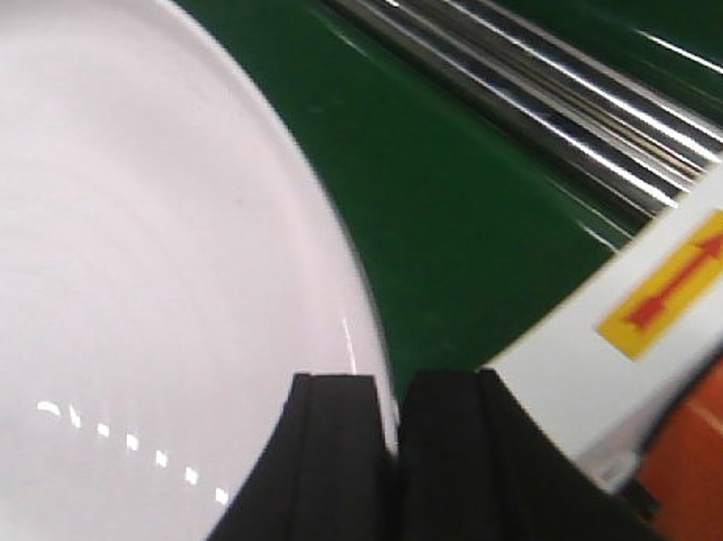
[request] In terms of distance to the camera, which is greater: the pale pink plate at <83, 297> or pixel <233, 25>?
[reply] pixel <233, 25>
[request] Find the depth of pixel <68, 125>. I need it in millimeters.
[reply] 164 millimeters
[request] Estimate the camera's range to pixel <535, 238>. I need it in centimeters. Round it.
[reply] 44 centimeters
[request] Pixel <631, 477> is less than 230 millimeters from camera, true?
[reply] no
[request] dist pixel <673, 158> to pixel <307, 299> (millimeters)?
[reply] 338 millimeters
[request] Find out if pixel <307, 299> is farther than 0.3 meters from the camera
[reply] no
